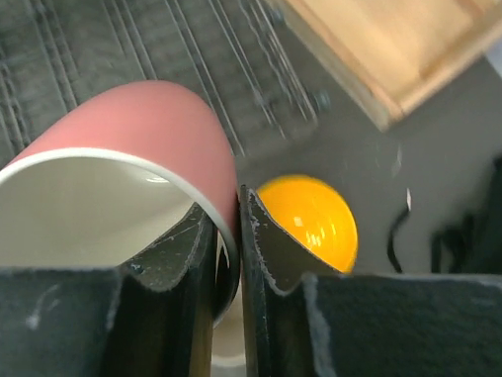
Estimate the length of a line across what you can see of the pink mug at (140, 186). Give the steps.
Physical size ~ 6.5 cm
Opposite edges: (9, 163), (236, 203)
Apparent size = sqrt((236 - 9)**2 + (203 - 163)**2) = 230 px
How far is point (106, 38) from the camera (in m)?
0.56
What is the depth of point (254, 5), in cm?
57.0
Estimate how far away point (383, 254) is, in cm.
48.8
